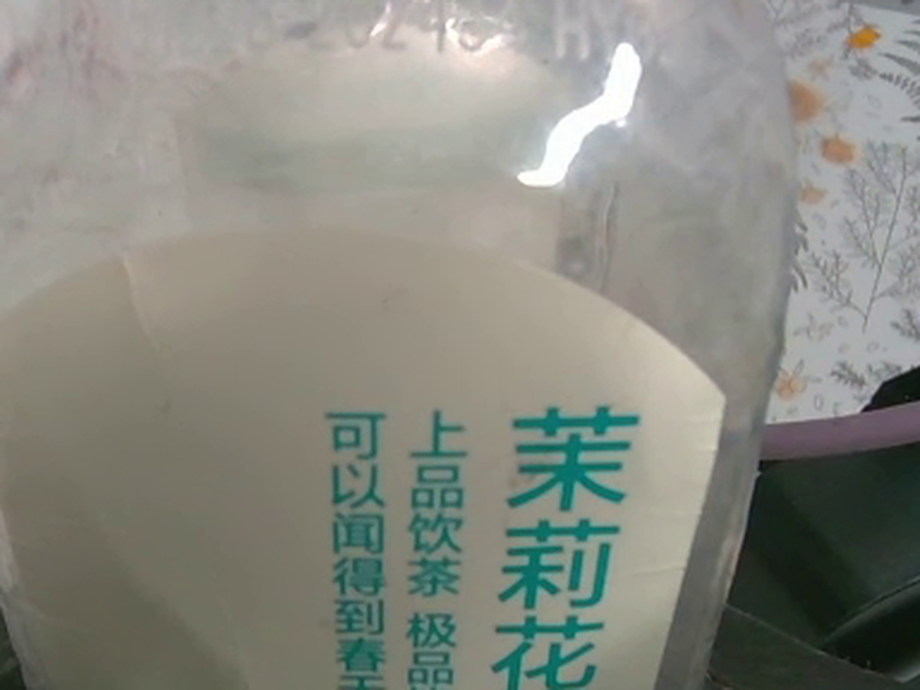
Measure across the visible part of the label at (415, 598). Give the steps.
True size ≈ 5.3 cm
Opposite edges: (5, 598), (674, 598)
Apparent size = 674 - 5 = 669 px
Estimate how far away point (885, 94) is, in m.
0.610
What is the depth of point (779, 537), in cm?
20.6
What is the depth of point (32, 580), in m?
0.074
